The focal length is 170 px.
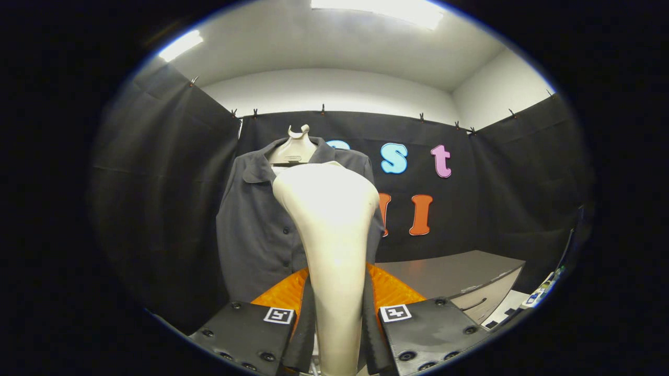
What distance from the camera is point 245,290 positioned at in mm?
355

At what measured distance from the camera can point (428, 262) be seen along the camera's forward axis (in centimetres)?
56.2

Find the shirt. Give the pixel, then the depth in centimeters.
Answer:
[256,230], 39.5 centimeters

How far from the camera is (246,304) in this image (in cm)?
6.2

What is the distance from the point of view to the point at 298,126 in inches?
47.92

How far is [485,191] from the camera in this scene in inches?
41.61

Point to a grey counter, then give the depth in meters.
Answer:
(454, 274), 0.419 meters

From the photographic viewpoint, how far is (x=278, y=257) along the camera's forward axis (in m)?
0.376

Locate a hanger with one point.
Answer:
[294, 149]

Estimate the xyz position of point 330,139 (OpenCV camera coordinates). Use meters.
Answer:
(-0.070, -0.466, 1.197)

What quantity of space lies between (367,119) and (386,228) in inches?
37.84

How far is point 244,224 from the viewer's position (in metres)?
0.395

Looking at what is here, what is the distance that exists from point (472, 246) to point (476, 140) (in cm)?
111.2

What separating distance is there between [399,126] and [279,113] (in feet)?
3.294

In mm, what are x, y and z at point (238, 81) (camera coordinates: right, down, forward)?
(-1565, -1995, 1678)

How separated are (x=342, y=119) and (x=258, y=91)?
4.844ft

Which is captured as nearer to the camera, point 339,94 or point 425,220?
point 425,220

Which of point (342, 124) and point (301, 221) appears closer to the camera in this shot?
point (301, 221)

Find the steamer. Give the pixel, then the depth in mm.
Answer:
[332, 230], 118 mm

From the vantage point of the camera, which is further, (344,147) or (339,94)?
(339,94)

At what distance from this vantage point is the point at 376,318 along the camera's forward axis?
63 mm
